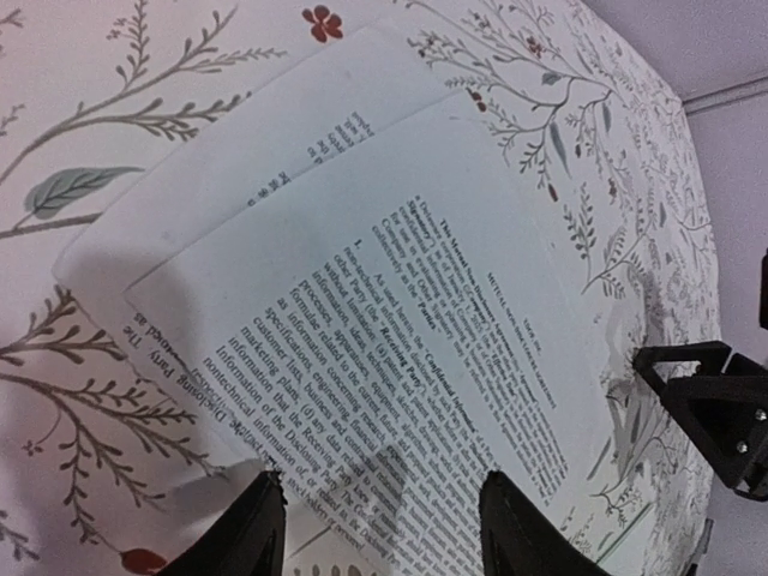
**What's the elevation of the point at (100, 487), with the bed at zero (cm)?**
0.0

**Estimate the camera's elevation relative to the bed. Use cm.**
10.7

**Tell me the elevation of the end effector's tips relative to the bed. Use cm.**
2.6

